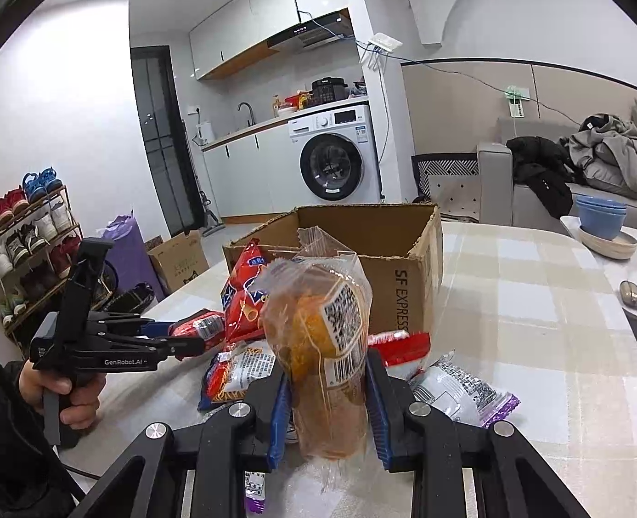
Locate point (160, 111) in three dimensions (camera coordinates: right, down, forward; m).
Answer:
(-1.958, -1.896, 2.767)

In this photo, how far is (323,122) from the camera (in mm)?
2179

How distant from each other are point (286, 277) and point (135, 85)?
379.3 centimetres

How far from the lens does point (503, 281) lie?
1.156 feet

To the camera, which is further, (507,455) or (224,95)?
(224,95)

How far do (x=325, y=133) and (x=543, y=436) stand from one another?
2370 millimetres

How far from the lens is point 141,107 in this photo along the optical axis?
8.275 ft

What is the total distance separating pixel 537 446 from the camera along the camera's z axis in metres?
0.13

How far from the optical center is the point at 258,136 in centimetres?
274.2

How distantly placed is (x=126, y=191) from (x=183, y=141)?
158.8 cm

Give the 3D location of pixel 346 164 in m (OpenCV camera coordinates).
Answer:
(0.227, -0.799, 2.289)

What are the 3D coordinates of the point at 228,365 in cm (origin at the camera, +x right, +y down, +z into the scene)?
(-7.3, 8.4, 20.7)

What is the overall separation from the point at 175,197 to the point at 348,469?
3.72m

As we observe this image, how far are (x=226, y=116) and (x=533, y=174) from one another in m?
3.73

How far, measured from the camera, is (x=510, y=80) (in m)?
1.95

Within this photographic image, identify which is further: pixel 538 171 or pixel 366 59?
pixel 366 59

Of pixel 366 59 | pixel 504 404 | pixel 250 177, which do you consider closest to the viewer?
pixel 504 404

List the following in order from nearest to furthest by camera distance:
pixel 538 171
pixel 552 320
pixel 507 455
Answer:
pixel 507 455, pixel 552 320, pixel 538 171

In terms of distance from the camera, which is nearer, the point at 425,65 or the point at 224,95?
the point at 425,65

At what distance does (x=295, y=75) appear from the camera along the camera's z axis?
2832 millimetres

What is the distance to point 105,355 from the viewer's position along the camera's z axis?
0.525 ft

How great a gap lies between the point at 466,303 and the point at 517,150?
5.715ft

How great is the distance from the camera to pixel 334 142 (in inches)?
85.31
